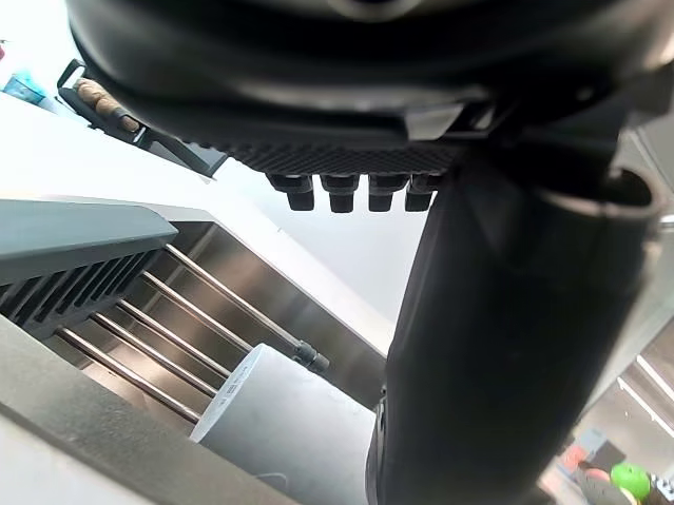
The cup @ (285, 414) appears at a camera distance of 17.6 cm.
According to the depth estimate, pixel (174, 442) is 10.7 cm from the camera.
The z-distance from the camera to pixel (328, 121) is 5.0 cm.
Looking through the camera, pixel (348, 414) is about 20.0 cm away.
